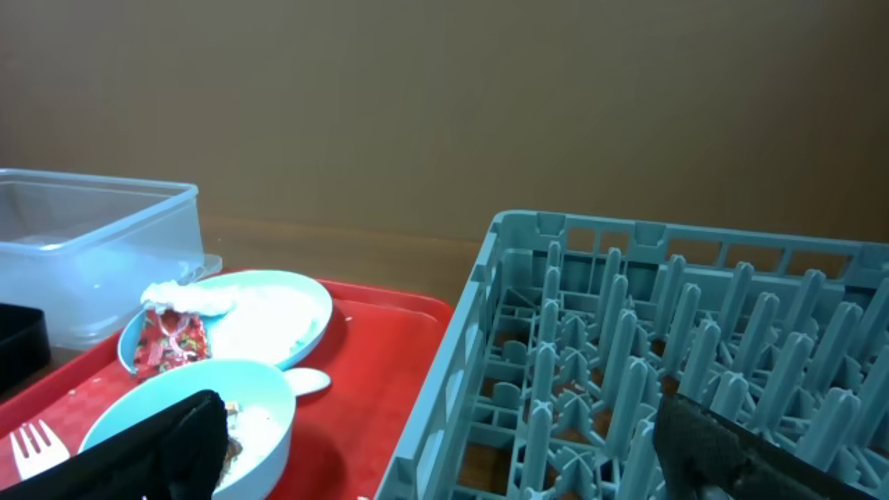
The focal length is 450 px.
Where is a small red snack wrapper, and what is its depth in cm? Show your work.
Position in the image: (174, 346)
Endpoints: (138, 345), (207, 345)
Size in the image = 207 − 138 = 69 px
Physical size ≈ 6.0 cm
Depth = focal length × physical size ÷ size in the image = 450 × 6.0 ÷ 69 = 39.1 cm
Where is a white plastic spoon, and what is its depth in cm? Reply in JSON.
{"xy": [307, 379], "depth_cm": 36.0}
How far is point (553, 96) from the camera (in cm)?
54.7
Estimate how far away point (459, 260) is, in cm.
58.5
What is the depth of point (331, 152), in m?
0.64
